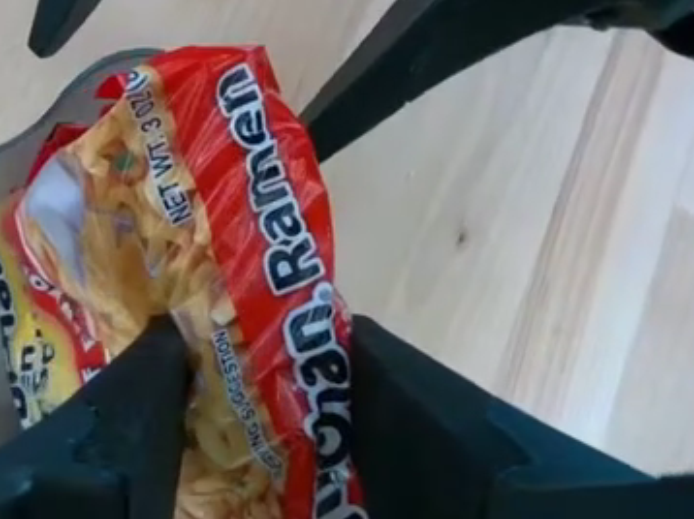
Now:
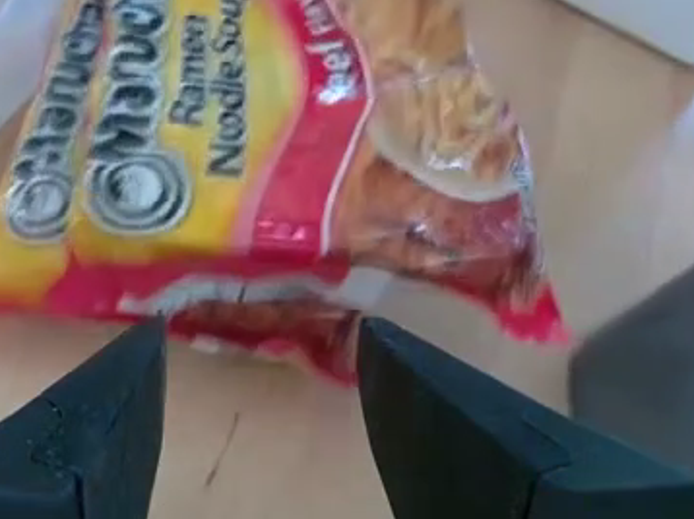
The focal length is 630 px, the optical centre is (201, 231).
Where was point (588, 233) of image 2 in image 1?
out of view
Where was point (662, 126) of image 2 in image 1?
out of view
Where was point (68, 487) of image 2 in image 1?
on the gripper
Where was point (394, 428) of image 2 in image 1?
on the gripper
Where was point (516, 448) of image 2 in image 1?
on the gripper
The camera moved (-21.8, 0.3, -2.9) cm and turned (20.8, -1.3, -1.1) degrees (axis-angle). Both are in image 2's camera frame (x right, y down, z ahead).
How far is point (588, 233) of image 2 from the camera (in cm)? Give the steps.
In image 1: out of view, so can't triangulate
Estimated depth ≈ 23.9 cm
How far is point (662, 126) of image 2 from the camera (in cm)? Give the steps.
In image 1: out of view, so can't triangulate
Estimated depth ≈ 27.2 cm
